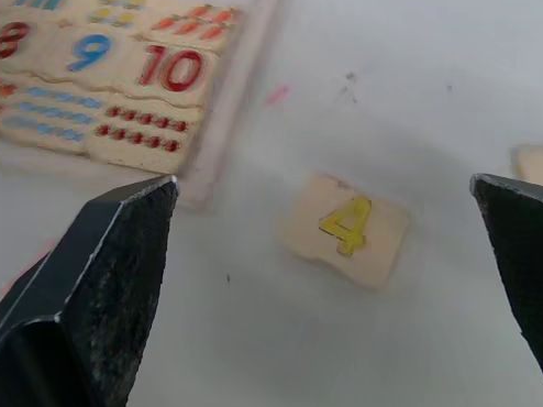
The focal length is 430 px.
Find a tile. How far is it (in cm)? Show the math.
Location: (343, 228)
Edges: (295, 206), (397, 253)
Span in the image = √((397 - 295)² + (253 - 206)²) = 112 px
True span ≈ 3.6 cm
Depth = focal length · true span / span in the image = 430 · 3.6 / 112 = 13.8 cm
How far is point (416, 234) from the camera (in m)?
0.139
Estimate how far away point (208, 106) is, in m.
0.163
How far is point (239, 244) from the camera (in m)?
0.138
